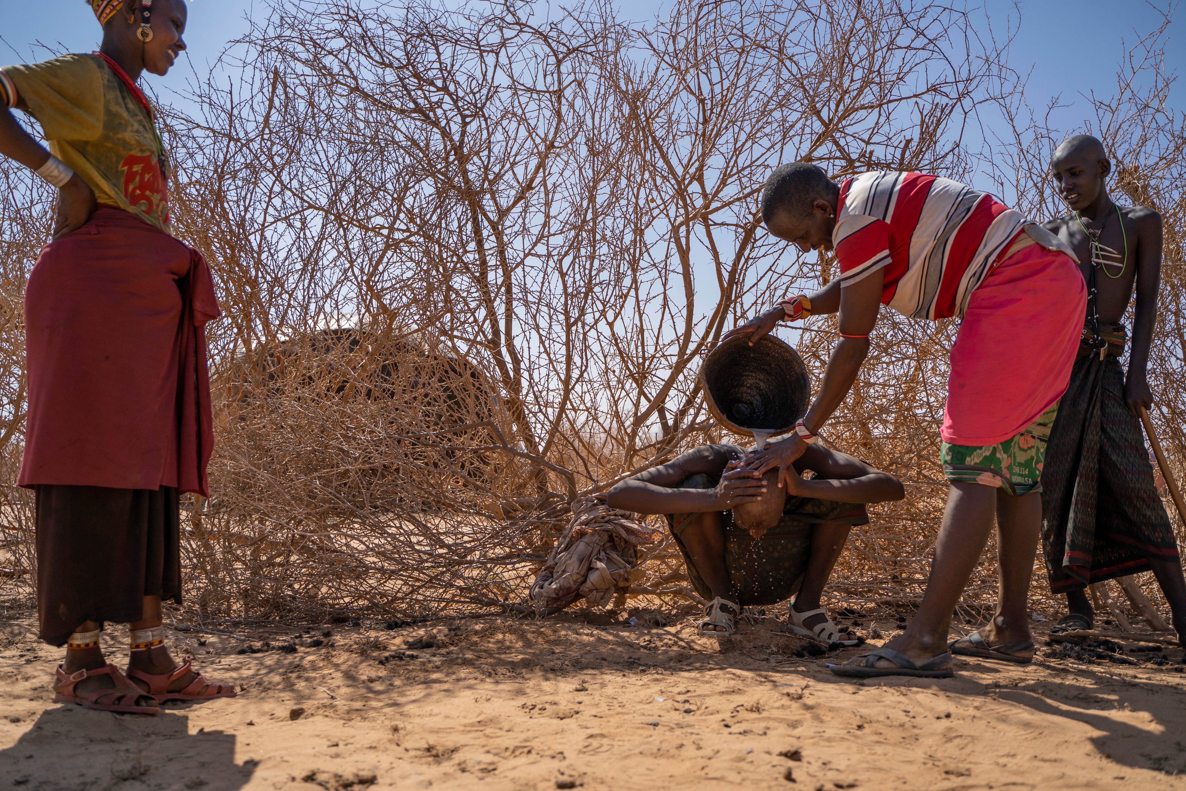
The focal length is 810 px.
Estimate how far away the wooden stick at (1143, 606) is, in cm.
325.0
